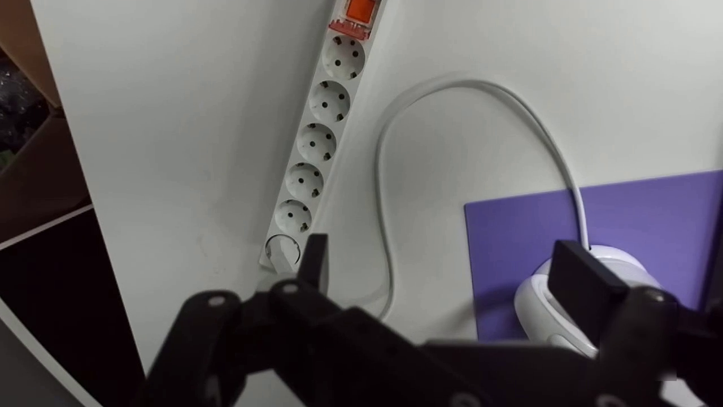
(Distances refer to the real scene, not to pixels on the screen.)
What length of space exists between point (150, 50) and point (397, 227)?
32.7cm

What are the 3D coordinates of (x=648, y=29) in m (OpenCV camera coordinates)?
(0.261, -0.161, 0.380)

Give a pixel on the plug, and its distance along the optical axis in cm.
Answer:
(281, 255), 45.3 cm

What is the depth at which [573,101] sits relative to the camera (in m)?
0.406

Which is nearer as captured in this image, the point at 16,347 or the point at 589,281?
the point at 589,281

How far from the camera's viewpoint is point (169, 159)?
1.562 ft

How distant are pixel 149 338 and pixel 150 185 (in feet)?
0.713

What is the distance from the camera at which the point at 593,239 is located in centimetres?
44.5

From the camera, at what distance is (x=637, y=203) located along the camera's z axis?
1.407ft

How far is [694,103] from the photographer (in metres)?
0.393

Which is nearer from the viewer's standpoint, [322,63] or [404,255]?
[322,63]

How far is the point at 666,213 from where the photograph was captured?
1.405 feet

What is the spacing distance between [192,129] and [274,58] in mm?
124

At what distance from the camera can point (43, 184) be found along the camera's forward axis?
885mm

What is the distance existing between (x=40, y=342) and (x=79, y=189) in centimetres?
35.6

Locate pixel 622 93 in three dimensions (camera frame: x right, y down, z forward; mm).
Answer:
(249, -108, 399)

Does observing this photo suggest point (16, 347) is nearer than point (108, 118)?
No

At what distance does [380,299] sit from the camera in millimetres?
498
